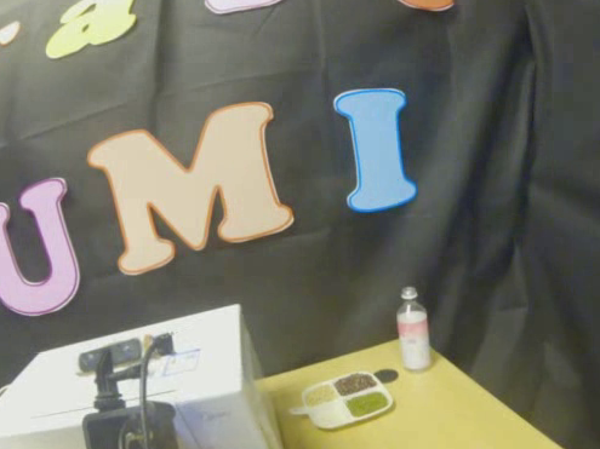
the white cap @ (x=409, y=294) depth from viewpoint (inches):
28
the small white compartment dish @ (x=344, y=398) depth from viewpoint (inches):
25
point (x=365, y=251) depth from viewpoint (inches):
32
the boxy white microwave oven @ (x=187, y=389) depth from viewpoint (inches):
15
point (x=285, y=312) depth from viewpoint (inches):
32
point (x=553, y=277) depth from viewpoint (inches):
31
